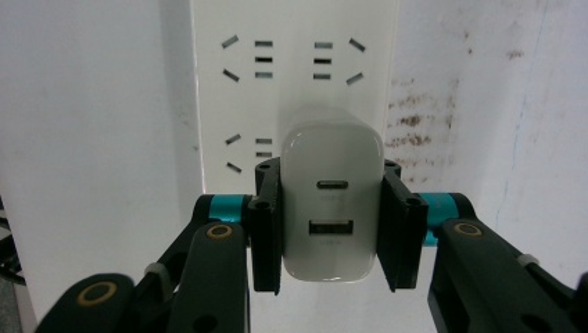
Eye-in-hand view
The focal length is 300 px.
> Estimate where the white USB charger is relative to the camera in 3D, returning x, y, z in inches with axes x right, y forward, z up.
(0.5, 3.7, -0.4)
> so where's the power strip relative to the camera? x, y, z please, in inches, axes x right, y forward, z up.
(0.0, 5.1, 1.6)
